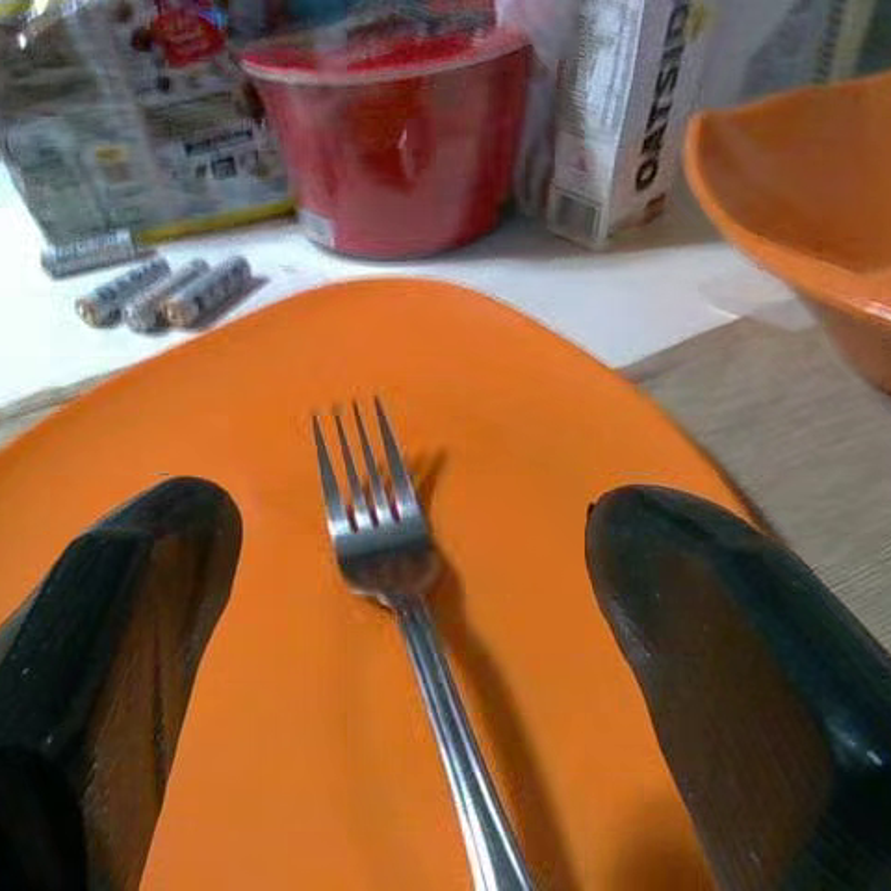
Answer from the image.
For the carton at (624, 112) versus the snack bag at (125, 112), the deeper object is the snack bag.
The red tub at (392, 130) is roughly 9.9 cm across.
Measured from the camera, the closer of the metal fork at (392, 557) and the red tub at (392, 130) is the metal fork.
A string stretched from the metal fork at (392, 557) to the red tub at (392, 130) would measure 18.0 cm.
